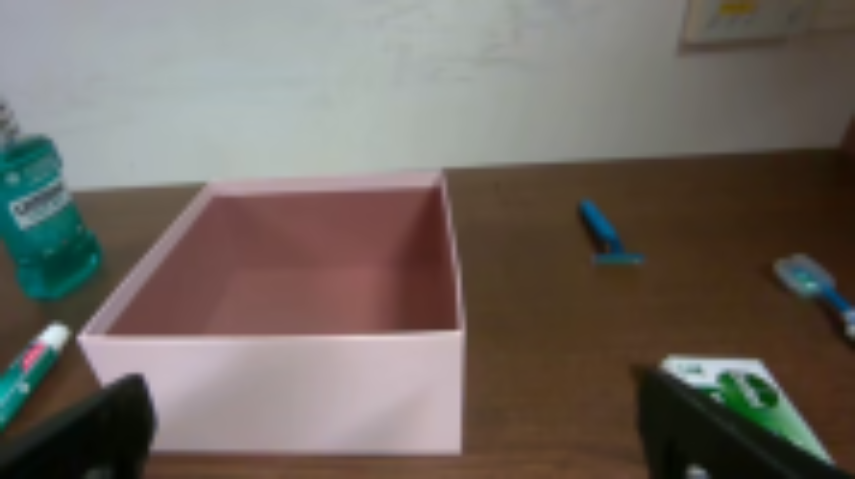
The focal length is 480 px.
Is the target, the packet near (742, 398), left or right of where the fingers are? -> right
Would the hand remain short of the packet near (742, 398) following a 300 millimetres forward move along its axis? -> no
